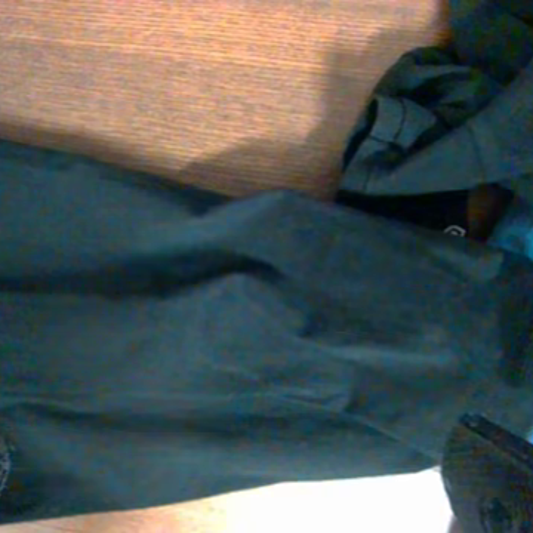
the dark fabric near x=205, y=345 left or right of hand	Left
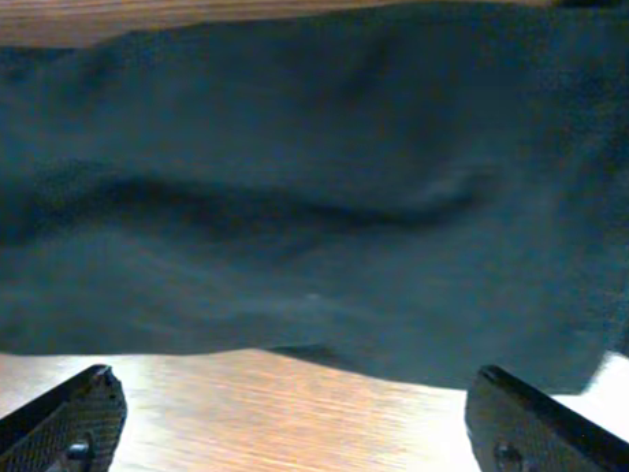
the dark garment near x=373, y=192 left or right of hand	Right
